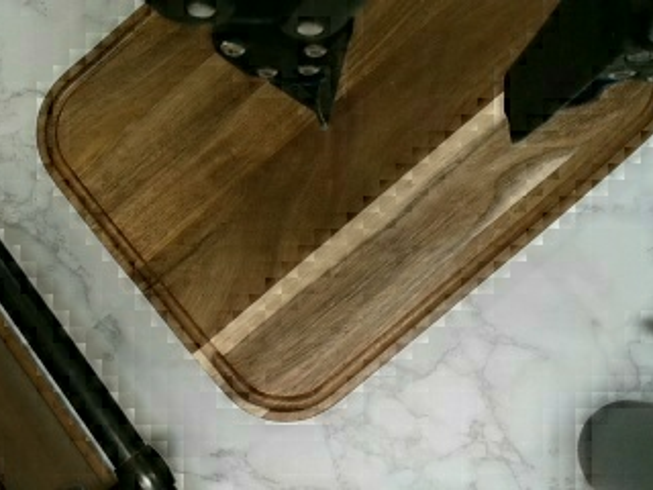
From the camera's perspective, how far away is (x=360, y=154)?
0.447 m

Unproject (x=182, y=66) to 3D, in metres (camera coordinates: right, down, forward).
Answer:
(-0.107, -0.133, 0.463)

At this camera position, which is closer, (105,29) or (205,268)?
(205,268)

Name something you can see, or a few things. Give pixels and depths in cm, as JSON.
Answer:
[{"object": "dark wooden tray", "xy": [337, 213], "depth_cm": 44.2}, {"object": "handle", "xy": [25, 307], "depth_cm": 37.4}]

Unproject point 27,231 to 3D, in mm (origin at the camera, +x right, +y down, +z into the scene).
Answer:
(-224, -10, 465)

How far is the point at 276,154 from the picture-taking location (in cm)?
44.9

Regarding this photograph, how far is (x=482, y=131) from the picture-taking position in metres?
0.446

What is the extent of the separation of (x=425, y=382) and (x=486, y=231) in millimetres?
113

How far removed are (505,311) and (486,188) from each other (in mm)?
86

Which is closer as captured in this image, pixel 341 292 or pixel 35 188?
pixel 341 292

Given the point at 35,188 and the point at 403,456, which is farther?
the point at 35,188

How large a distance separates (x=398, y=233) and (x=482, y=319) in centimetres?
8.3

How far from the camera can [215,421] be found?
17.50 inches

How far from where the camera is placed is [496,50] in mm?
453

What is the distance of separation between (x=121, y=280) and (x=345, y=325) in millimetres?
168

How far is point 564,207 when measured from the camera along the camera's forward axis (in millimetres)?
439

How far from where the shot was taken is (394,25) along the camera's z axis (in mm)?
460

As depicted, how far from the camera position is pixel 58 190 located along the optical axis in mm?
465
